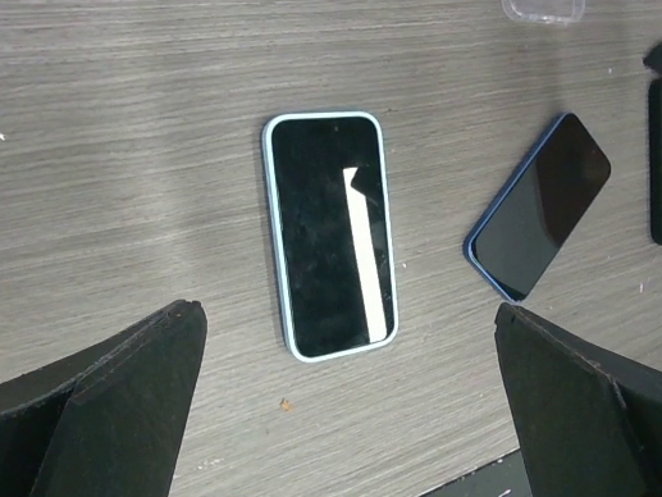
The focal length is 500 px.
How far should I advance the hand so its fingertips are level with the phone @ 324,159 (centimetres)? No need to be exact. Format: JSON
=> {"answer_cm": 16}
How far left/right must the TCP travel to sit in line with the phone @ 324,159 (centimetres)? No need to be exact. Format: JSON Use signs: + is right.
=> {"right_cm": -2}
